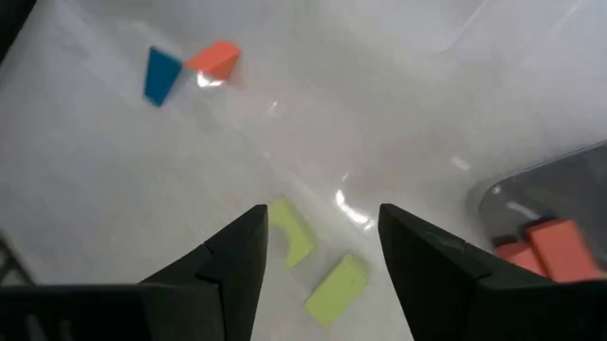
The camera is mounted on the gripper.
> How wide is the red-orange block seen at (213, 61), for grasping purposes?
3.6 cm
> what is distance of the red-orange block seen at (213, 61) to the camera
31.8 cm
